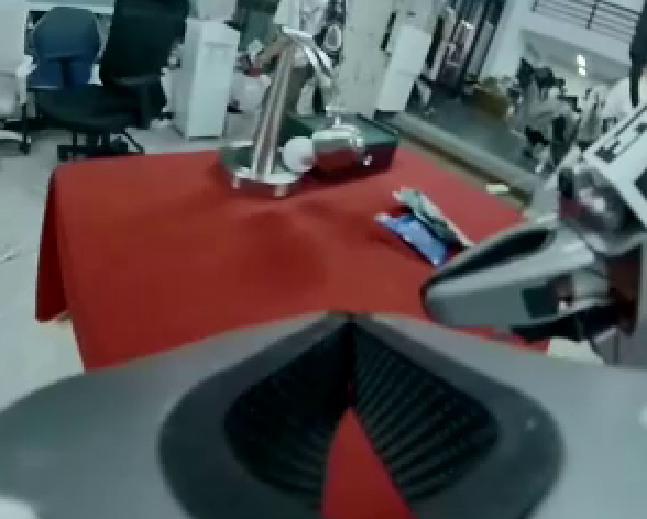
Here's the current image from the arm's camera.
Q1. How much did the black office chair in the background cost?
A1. The photo can't tell what the chair cost.

Q2. how far away is the surface at (511, 49) from the camera in this shot
Report lengths in m. Return JSON.
A2. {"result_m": 6.03}

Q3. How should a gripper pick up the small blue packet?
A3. Gently, without crushing or tearing it.

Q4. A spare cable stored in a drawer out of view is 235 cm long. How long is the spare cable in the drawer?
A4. The spare cable is 235 cm long.

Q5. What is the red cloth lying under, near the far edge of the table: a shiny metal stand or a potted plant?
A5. The red cloth is under a shiny metal stand.

